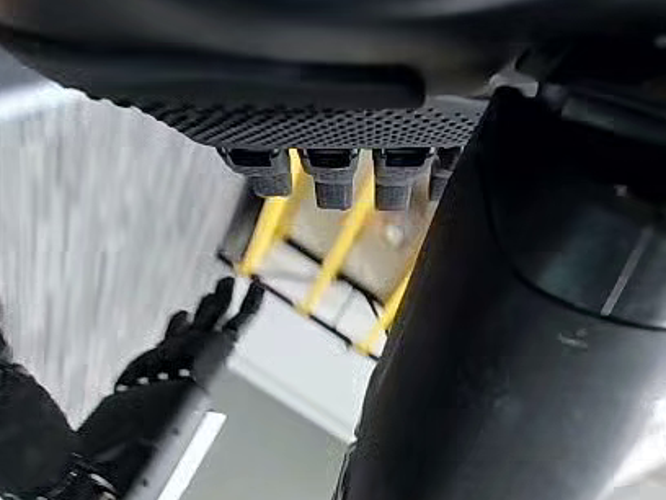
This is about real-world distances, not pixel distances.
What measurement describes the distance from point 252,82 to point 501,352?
0.135 ft

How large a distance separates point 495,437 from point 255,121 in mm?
67

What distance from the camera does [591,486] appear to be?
2.34 inches

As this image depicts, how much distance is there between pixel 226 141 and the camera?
0.371 ft

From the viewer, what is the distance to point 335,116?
8.6cm

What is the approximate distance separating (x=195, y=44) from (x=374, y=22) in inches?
0.72

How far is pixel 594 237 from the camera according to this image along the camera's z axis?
0.156ft

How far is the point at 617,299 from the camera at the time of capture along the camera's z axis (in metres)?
0.05

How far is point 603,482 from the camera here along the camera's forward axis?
59 millimetres

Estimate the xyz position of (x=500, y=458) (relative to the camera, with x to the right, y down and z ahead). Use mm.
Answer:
(21, 26, 60)

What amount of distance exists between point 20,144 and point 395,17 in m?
1.20

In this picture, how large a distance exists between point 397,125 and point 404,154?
0.144ft

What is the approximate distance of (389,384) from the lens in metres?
0.07

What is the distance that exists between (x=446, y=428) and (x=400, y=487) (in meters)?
0.01

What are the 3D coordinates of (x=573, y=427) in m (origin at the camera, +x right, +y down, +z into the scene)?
(0.028, 0.021, 0.056)

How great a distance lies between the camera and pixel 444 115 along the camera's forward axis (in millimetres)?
76

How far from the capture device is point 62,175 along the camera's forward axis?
1.21 m

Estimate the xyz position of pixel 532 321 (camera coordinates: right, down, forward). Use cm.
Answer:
(2.2, 0.8, 5.3)
